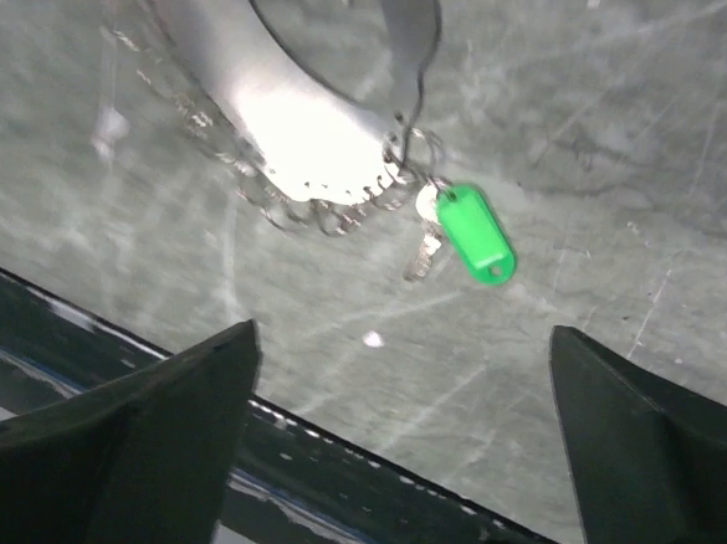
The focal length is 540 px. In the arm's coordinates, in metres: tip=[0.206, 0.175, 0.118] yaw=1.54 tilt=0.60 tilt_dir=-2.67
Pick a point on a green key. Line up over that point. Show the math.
Green key: at (466, 220)
Going straight down, the gripper lands at: (486, 238)
Offset right in the image ≈ -0.008 m
Offset up in the image ≈ 0.008 m
Image right, in the arm's axes = (cos(yaw), sin(yaw)) = (cos(1.54), sin(1.54)) = (0.031, 1.000)
Image up, in the arm's axes = (-sin(yaw), cos(yaw)) = (-1.000, 0.031)
Move = offset right × image right + offset up × image up = -0.008 × (0.031, 1.000) + 0.008 × (-1.000, 0.031) = (-0.008, -0.008) m
Goal = tip + move = (0.206, 0.175) + (-0.008, -0.008) = (0.198, 0.167) m
Distance to move = √((-0.008)² + (-0.008)²) = 0.011 m
Lined up before the move (within 0.02 m)? 0.011 < 0.02, so yes
